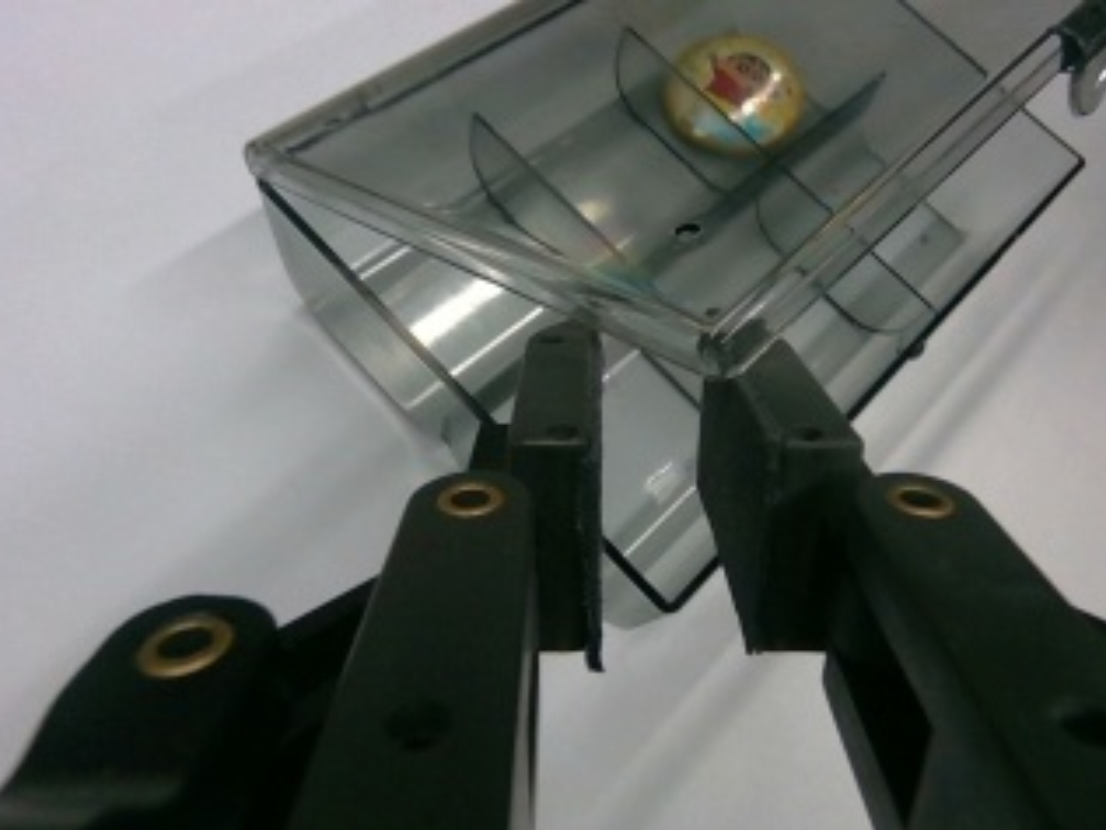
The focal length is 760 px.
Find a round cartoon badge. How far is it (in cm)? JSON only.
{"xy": [736, 96], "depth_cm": 23.7}
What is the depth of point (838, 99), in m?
0.244
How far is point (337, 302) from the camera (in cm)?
16.9
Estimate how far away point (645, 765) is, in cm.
17.2
